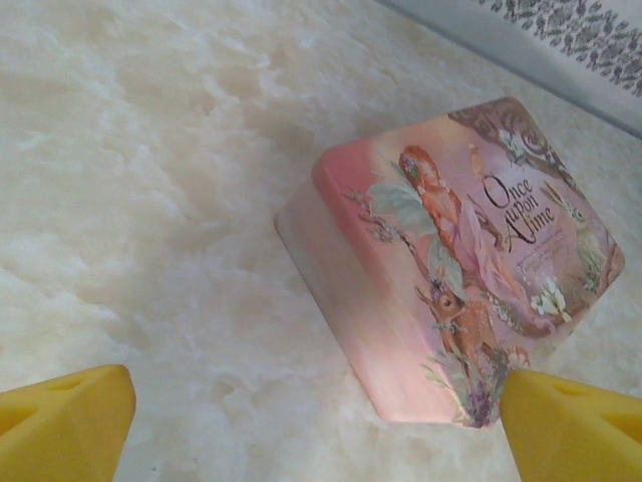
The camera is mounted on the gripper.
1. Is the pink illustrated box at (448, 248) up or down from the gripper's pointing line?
It's down in the gripper's frame.
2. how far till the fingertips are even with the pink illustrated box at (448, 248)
Looks like 149 millimetres.
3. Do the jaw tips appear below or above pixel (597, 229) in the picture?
The jaw tips appear below pixel (597, 229) in the picture.
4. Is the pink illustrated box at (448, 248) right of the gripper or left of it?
It's right for the pink illustrated box at (448, 248).
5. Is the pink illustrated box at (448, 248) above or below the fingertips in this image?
In the image, the pink illustrated box at (448, 248) is above the fingertips.
